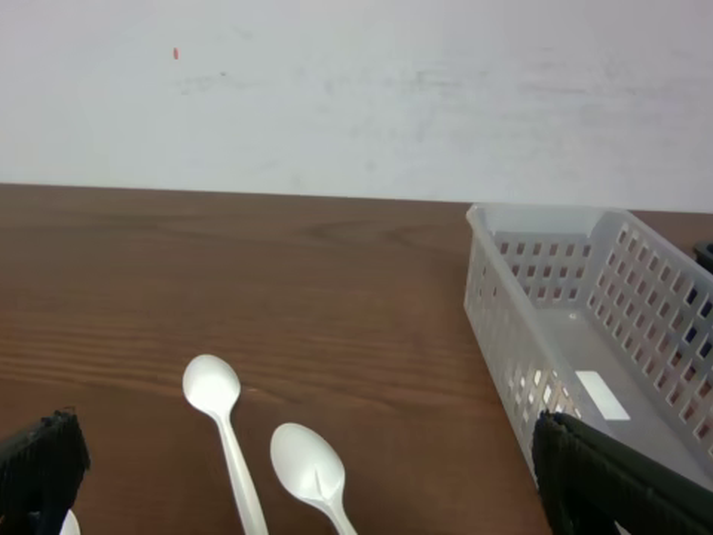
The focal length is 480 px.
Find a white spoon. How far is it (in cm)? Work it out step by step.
Location: (308, 465)
Edge pixels: (298, 498), (338, 458)
Size in pixels = sqrt((338 - 298)^2 + (498 - 458)^2) = 57 px
True size: about 3.2 cm
Depth = focal length * true size / size in pixels = 480 * 3.2 / 57 = 26.9 cm
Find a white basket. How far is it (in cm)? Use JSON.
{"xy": [591, 299], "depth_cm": 40.2}
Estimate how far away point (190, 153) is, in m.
0.599
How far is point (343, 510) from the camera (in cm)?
25.7
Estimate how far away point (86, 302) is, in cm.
41.3
